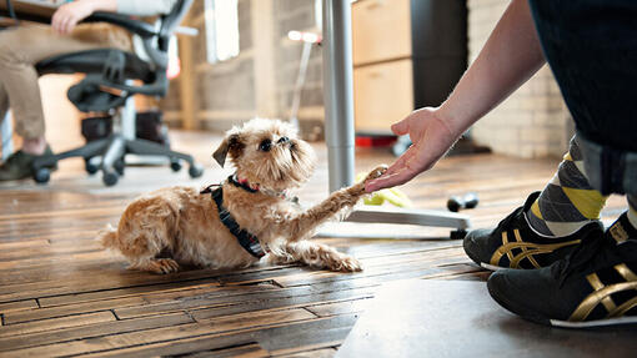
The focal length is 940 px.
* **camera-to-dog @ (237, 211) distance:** 5.7 feet
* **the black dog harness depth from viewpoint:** 5.7 feet
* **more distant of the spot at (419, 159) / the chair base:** the chair base
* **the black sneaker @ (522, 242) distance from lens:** 5.3 feet
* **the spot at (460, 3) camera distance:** 12.9 feet
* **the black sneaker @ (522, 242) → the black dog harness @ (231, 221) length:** 1.7 feet
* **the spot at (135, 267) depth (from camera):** 5.8 feet
